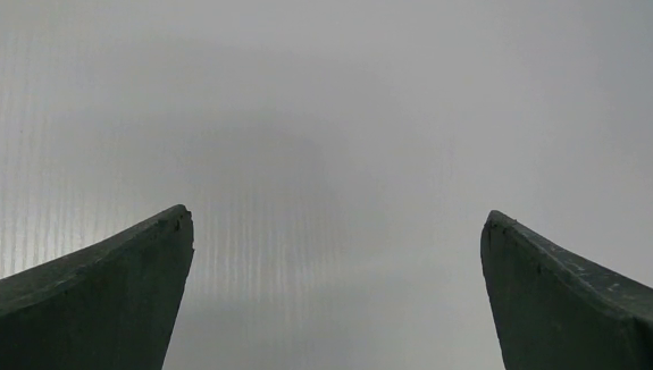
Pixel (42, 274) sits four inches from the camera.
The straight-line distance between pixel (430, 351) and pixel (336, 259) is four inches.
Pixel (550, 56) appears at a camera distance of seventeen inches.
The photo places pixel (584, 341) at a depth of three inches.
